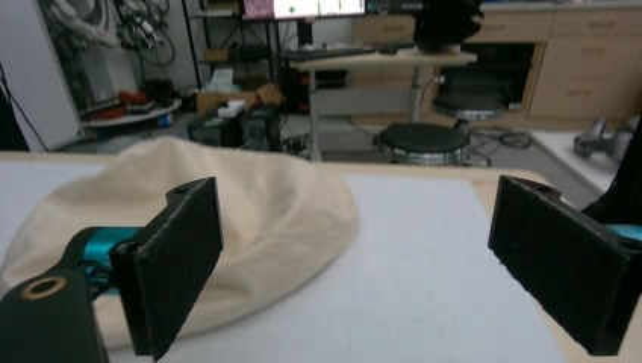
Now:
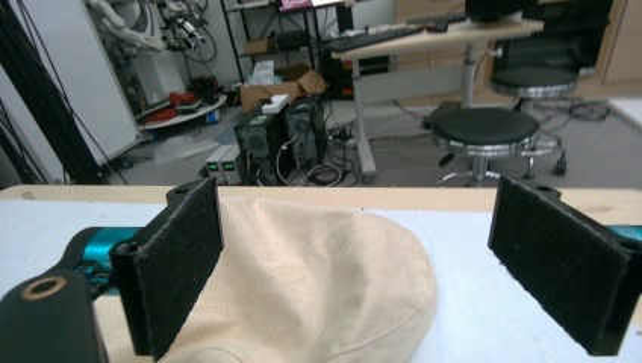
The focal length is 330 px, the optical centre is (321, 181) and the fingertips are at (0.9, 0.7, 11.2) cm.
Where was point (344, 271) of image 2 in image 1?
[279, 196]
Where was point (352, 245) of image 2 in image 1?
[287, 177]
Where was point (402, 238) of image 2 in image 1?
[332, 178]
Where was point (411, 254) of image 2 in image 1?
[338, 190]
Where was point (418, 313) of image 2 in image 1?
[339, 229]
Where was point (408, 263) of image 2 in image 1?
[334, 194]
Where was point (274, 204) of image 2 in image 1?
[223, 152]
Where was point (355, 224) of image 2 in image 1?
[292, 164]
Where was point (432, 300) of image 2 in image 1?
[352, 222]
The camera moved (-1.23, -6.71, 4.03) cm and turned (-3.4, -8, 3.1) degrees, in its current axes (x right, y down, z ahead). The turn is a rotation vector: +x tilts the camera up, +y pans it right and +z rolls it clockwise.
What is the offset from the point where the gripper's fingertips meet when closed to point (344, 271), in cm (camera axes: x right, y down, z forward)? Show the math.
Match in image 1: (279, 196)
Lens distortion: small
Without the rotation = (279, 196) rotated by (3.4, 8, -3.1) degrees = (326, 177)
Disparity in y = 177 − 271 = -94 px
Pixels from centre = 177 − 181 = -4 px
Depth = (focal length × move down − pixels from centre × move ahead) / disparity = (330 × (-6.71) − (-4) × 4.03) / (-94) = (-2214.3 − (-16.12)) / (-94) = -2198.18 / (-94) = 23.4 cm
Right of the camera = (x − centre x) × depth / focal length = (344 − 321) × 23.4 / 330 = 1.6 cm
Down from the camera = (y − centre y) × depth / focal length = (271 − 181) × 23.4 / 330 = 6.4 cm
Offset = (right, down, depth) − fingertips = (1.6, 6.4, 23.4) − (0.9, 0.7, 11.2) = (0.7, 5.7, 12.2) cm
Between the fingers? no
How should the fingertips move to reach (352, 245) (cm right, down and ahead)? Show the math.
Match in image 1: (287, 177)
Lens distortion: small
Without the rotation = (287, 177) rotated by (3.4, 8, -3.1) degrees = (332, 158)
Disparity in y = 158 − 245 = -87 px
Pixels from centre = 158 − 181 = -23 px
Depth = (focal length × move down − pixels from centre × move ahead) / disparity = (330 × (-6.71) − (-23) × 4.03) / (-87) = (-2214.3 − (-92.69)) / (-87) = -2121.61 / (-87) = 24.4 cm
Right of the camera = (x − centre x) × depth / focal length = (352 − 321) × 24.4 / 330 = 2.3 cm
Down from the camera = (y − centre y) × depth / focal length = (245 − 181) × 24.4 / 330 = 4.7 cm
Offset = (right, down, depth) − fingertips = (2.3, 4.7, 24.4) − (0.9, 0.7, 11.2) = (1.4, 4.0, 13.2) cm
Between the fingers? no
